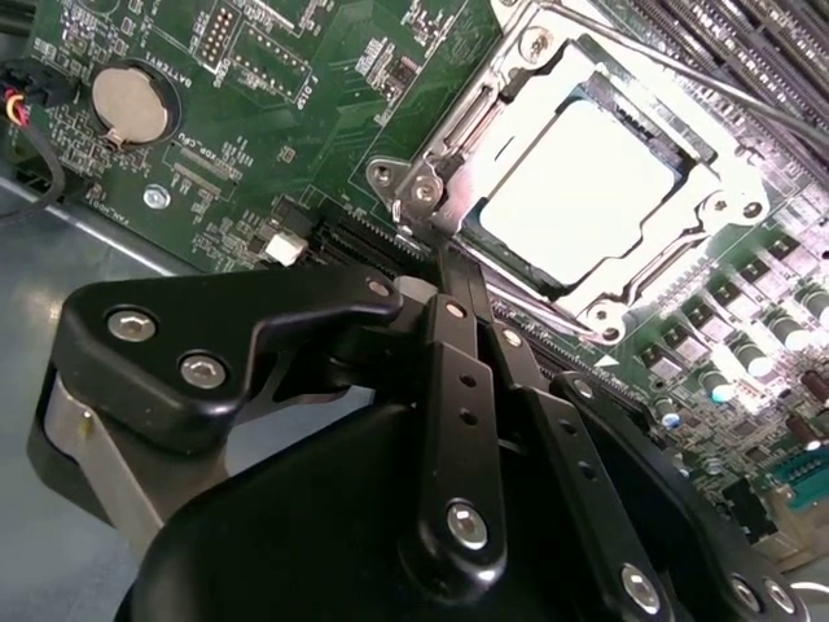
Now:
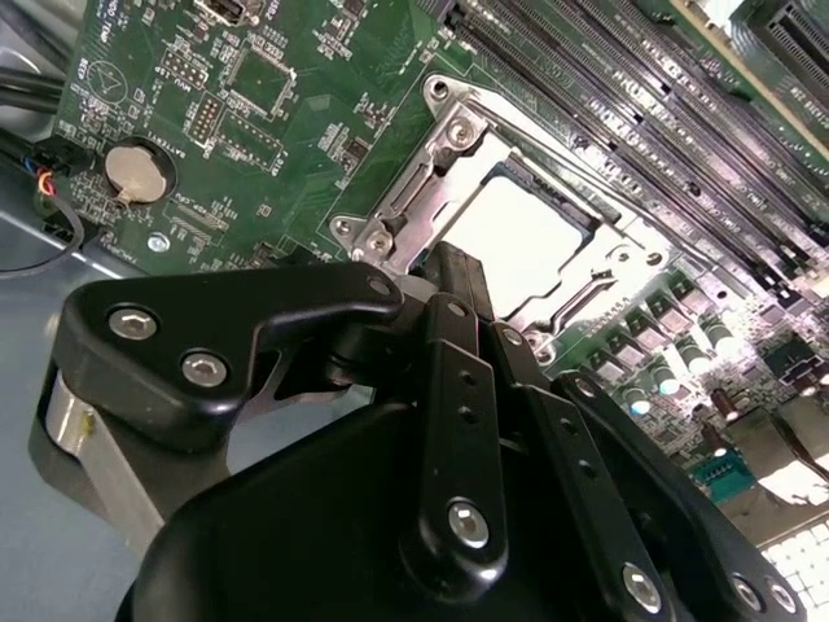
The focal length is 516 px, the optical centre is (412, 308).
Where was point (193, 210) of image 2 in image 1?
[200, 155]
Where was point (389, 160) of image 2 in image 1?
[442, 86]
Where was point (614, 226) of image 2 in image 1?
[710, 167]
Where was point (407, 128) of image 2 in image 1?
[466, 45]
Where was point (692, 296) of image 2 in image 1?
[796, 254]
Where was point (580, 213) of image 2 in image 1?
[671, 151]
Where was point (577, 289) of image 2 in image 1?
[660, 248]
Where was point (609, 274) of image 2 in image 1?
[699, 228]
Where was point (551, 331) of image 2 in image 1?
[624, 300]
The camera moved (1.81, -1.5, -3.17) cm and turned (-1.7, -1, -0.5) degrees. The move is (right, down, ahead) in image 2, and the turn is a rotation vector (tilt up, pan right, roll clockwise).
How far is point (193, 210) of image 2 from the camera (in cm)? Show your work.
Match in image 1: (200, 155)
Lens distortion: small
Corrected for the turn = (200, 155) rotated by (1.7, 1, 0.5) degrees = (210, 138)
Shift in y = 138 - 210 = -72 px
Pixels from centre = 138 - 308 = -170 px
Depth = (focal length · move down - pixels from centre · move ahead) / shift = (516 · (-1.5) - (-170) · (-3.17)) / (-72) = (-774 - 538.9) / (-72) = -1312.9 / (-72) = 18.2 cm
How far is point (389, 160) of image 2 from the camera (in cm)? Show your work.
Match in image 1: (442, 86)
Lens distortion: small
Corrected for the turn = (442, 86) rotated by (1.7, 1, 0.5) degrees = (454, 68)
Shift in y = 68 - 160 = -92 px
Pixels from centre = 68 - 308 = -240 px
Depth = (focal length · move down - pixels from centre · move ahead) / shift = (516 · (-1.5) - (-240) · (-3.17)) / (-92) = (-774 - 760.8) / (-92) = -1534.8 / (-92) = 16.7 cm
